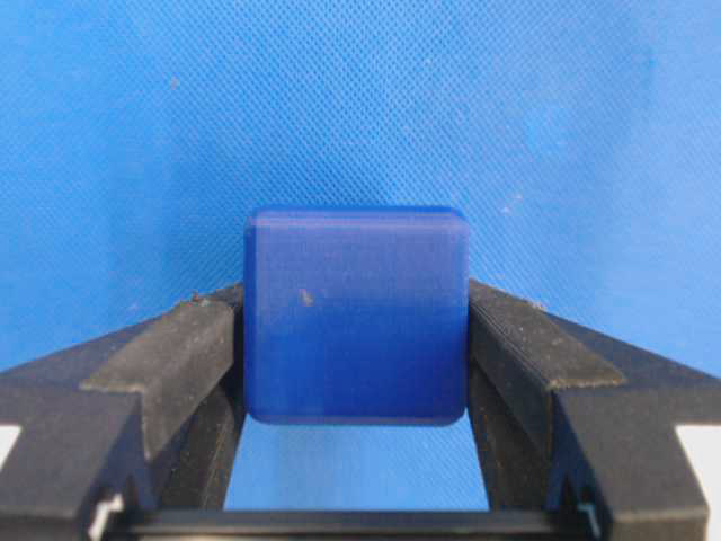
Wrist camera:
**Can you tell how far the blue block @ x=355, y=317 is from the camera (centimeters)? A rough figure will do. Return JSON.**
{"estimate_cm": 13}

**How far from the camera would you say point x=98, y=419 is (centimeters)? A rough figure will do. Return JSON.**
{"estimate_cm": 9}

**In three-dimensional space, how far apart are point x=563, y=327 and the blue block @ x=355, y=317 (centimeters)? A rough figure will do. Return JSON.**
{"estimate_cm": 4}

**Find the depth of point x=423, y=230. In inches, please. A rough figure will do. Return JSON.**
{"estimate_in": 5}

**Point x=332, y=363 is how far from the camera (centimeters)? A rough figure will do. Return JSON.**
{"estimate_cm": 13}

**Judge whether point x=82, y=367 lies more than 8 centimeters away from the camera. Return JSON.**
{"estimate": true}

